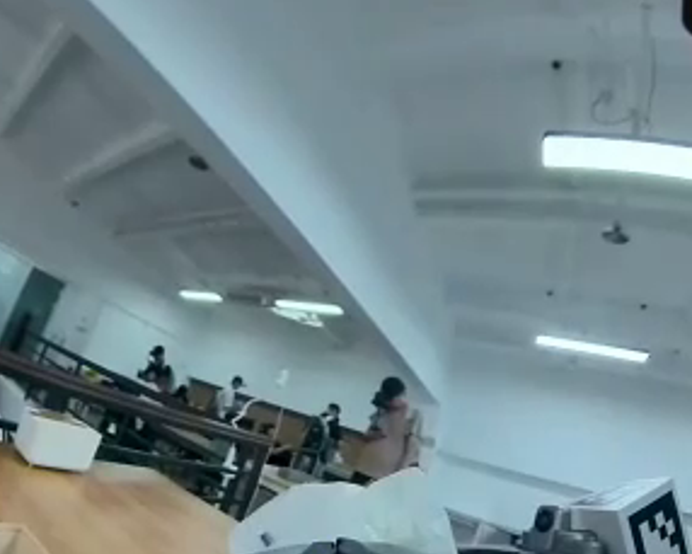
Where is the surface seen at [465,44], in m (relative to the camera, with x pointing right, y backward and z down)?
(0.806, -2.360, -1.606)

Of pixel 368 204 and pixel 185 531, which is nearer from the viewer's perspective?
pixel 185 531

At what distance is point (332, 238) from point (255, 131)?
0.88m

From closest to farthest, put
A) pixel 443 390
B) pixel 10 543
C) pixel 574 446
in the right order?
pixel 10 543 → pixel 574 446 → pixel 443 390

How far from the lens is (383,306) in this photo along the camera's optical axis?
3.21 meters

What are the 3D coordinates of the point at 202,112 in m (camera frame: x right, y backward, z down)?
(-0.617, -1.547, -0.746)

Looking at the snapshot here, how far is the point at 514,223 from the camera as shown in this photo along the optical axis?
11.303 ft

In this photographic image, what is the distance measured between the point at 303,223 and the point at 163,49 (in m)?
1.17

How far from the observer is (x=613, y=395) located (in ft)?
13.74

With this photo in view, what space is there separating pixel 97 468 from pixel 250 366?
5.05 m

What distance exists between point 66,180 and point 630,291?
7.86 meters

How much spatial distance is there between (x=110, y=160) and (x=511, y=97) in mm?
4689

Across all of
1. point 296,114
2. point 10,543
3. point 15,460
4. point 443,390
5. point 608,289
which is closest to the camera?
point 10,543

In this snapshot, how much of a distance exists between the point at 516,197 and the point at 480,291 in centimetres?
160.4

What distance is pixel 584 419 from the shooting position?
4175 millimetres

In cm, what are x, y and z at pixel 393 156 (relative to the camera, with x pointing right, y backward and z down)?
(40.7, -320.8, -105.3)

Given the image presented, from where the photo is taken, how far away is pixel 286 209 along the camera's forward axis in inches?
81.15

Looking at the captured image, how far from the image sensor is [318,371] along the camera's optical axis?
5543mm

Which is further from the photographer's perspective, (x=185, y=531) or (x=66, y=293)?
(x=66, y=293)

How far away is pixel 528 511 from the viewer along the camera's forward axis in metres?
3.82

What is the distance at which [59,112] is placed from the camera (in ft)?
12.74

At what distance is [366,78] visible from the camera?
2.72 m

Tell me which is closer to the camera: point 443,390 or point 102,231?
point 443,390
